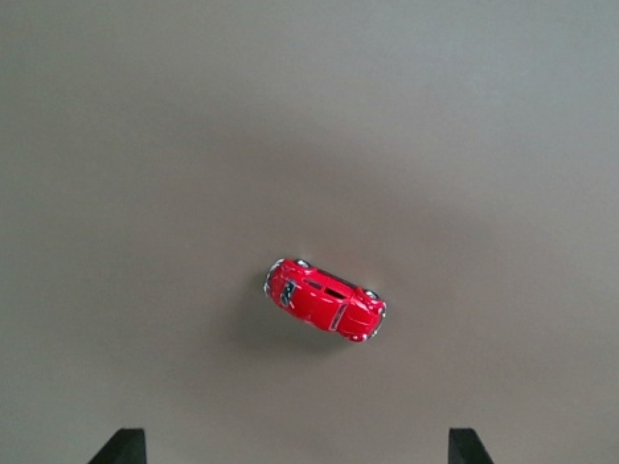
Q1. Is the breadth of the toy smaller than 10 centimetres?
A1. Yes.

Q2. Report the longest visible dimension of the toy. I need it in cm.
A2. About 11 centimetres.

